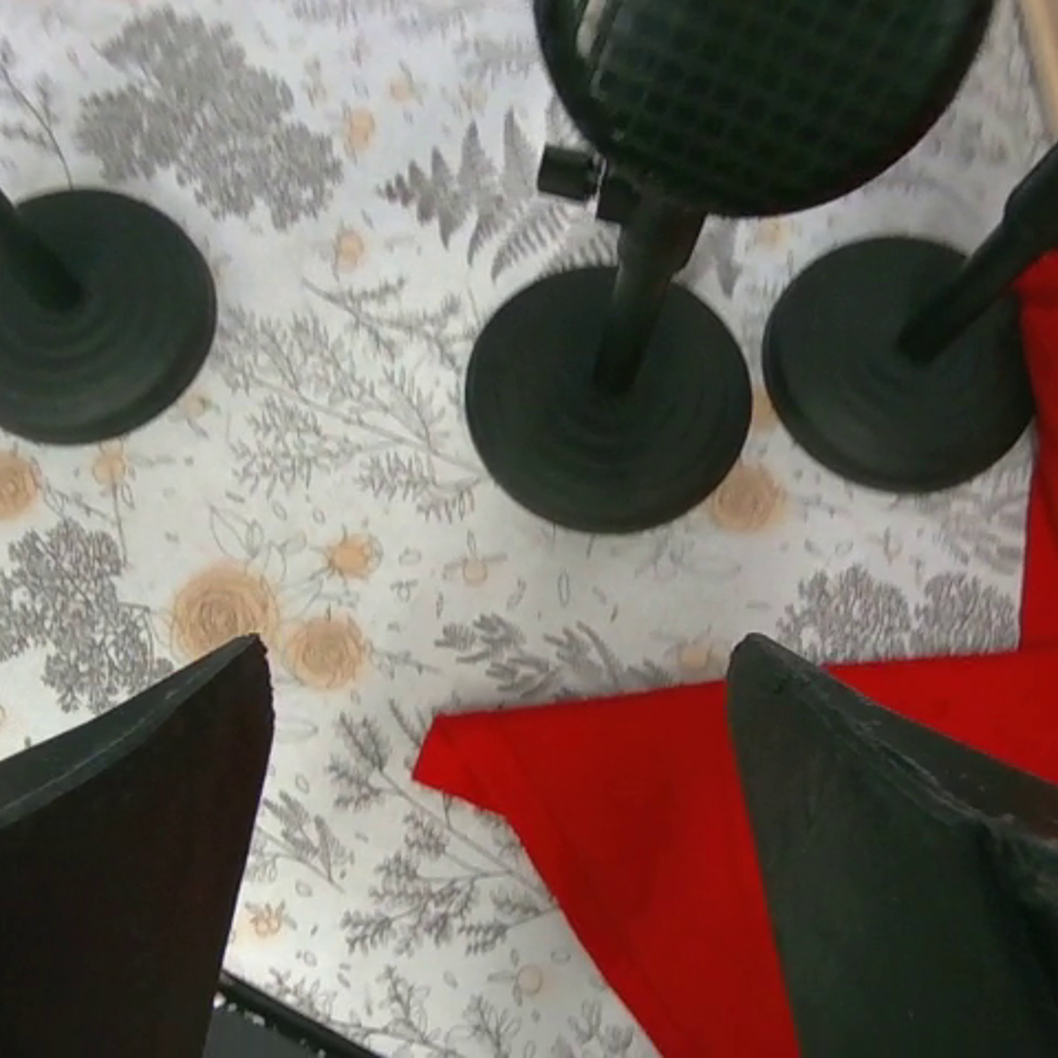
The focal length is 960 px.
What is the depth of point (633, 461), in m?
0.363
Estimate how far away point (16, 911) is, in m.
0.073
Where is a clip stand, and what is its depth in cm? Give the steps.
Pixel: (607, 402)
Edge pixels: (497, 312), (751, 406)
Size in the image = √((751 - 497)² + (406 - 312)²) = 271 px
True size ≈ 10.7 cm
Depth = focal length × true size / size in the image = 960 × 10.7 / 271 = 37.9 cm
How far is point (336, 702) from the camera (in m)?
0.358
